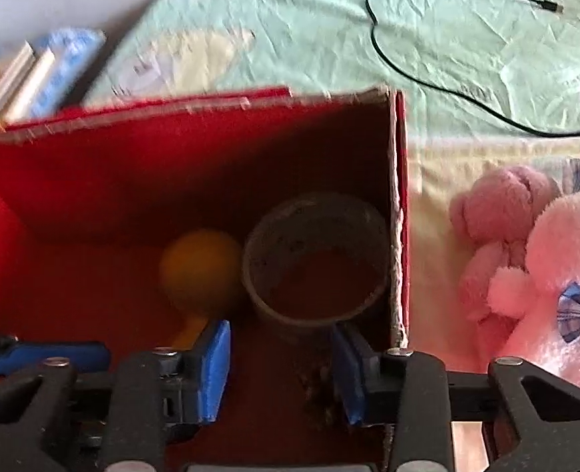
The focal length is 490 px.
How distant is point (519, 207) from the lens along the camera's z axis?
0.823ft

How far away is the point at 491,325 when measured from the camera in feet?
0.777

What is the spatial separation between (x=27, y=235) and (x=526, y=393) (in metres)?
0.380

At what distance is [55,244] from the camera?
1.231ft

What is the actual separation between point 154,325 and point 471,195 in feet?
0.713

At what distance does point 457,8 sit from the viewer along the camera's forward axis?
0.457m

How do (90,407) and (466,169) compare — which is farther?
(466,169)

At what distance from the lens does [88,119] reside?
0.822 ft

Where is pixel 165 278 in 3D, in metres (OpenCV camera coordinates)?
(-0.073, 0.025, 0.285)

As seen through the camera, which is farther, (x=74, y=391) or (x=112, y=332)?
(x=112, y=332)

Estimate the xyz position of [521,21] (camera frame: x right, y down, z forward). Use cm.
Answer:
(23.5, -21.2, 42.7)

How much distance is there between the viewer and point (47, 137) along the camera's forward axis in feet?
0.863

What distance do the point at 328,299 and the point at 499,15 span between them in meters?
0.352

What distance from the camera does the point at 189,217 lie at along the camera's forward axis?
315 mm

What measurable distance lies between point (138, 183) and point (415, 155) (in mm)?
197

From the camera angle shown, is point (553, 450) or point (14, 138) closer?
point (553, 450)

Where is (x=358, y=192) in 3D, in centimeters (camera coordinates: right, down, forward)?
(3.8, -2.4, 27.2)

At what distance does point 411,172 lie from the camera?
0.346m

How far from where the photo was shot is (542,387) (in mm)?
79

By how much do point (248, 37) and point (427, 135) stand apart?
240 millimetres

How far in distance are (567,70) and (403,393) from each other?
0.413 m

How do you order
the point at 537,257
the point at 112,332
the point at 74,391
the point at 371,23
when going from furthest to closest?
the point at 371,23 → the point at 112,332 → the point at 537,257 → the point at 74,391

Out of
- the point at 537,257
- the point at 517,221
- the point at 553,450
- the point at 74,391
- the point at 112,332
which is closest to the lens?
the point at 553,450
